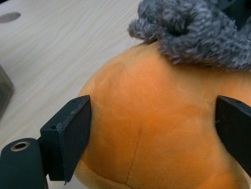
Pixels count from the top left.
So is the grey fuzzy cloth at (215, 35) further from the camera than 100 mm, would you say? nope
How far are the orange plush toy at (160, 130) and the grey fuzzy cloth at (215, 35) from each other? roughly 50 mm
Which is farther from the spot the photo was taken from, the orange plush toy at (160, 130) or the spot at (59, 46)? the spot at (59, 46)
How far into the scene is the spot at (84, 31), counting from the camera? roughly 312 mm
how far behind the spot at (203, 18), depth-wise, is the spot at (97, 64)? roughly 173 mm
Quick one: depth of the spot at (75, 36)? roughly 304 mm
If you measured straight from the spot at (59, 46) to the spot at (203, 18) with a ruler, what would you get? roughly 262 mm
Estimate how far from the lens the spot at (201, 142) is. roughly 77 mm
